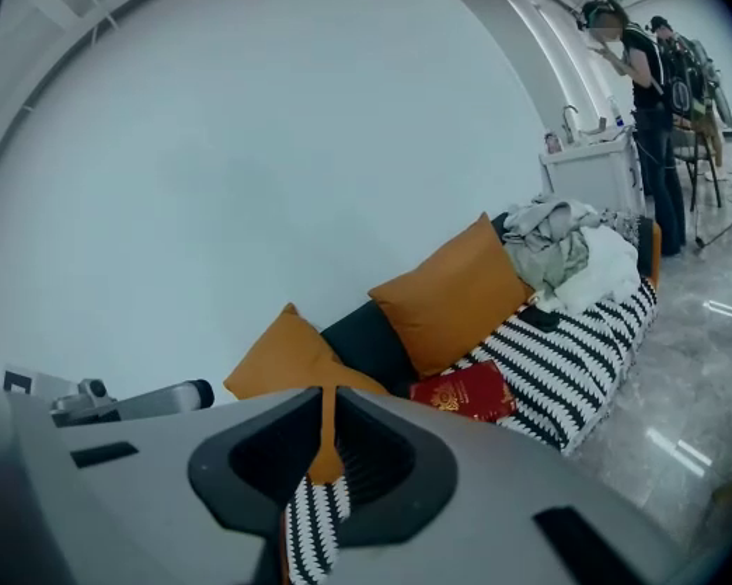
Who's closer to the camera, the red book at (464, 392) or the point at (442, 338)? red book at (464, 392)
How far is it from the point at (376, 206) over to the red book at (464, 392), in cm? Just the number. 67.3
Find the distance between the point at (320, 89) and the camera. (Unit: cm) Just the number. 59.3
